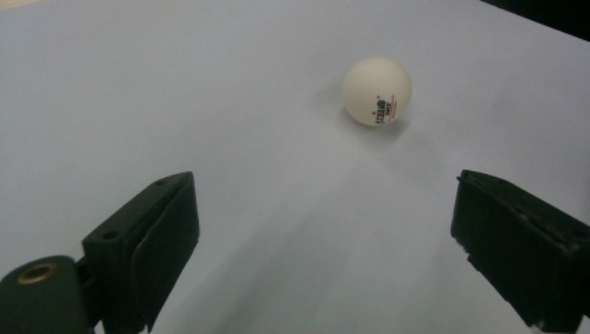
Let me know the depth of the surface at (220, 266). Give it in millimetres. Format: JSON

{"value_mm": 129}

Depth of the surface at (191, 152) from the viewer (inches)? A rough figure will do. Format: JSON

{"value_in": 6}

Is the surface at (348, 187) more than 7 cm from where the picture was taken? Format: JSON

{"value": true}

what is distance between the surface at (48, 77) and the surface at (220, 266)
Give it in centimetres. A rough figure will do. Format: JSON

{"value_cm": 17}

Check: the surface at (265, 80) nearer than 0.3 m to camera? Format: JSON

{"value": true}

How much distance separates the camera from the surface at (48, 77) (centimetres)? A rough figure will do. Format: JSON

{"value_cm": 19}

